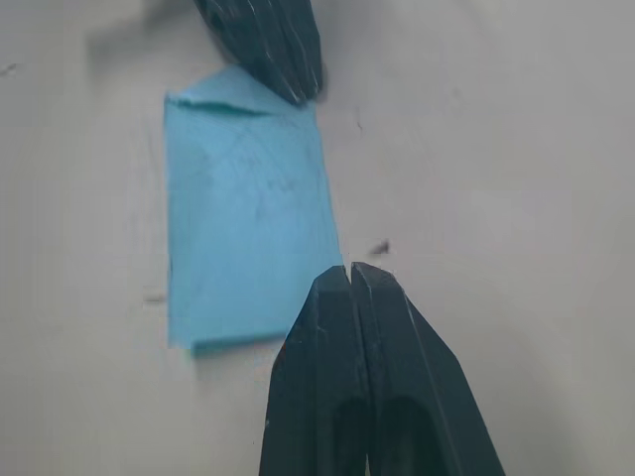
(1) What's the z-distance of the surface at (x=289, y=179) from the camera?
a. 7.5cm
b. 13.4cm
Solution: b
(2) Is the distance from the camera to the surface at (x=380, y=320) smaller than the distance from the camera to the surface at (x=195, y=186)?
a. Yes
b. No
Solution: a
(3) depth of the surface at (x=300, y=226)
a. 5.0cm
b. 7.9cm
c. 12.6cm
d. 20.0cm
Solution: c
(4) Does the surface at (x=244, y=127) lie beyond 30cm of the camera?
a. No
b. Yes
Solution: a
(5) distance from camera to the surface at (x=266, y=212)?
a. 12.8cm
b. 26.3cm
c. 6.3cm
Solution: a
